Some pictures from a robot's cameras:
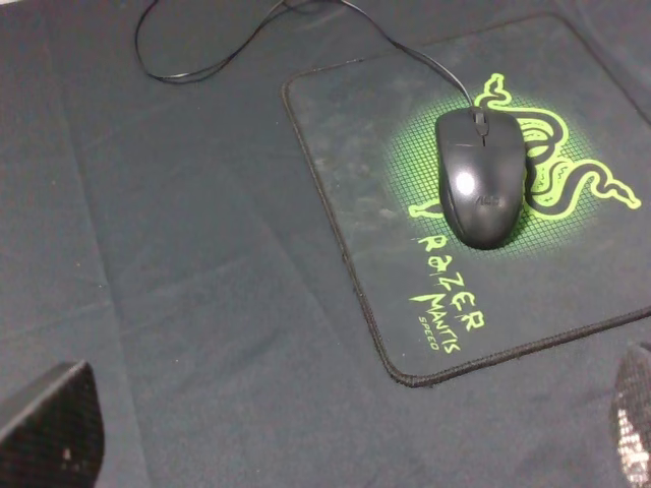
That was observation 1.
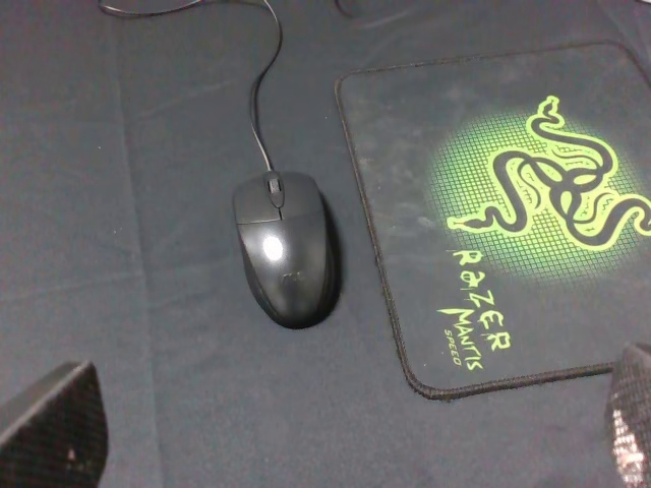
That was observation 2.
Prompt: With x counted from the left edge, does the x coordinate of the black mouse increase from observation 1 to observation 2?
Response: no

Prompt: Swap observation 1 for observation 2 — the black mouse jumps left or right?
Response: left

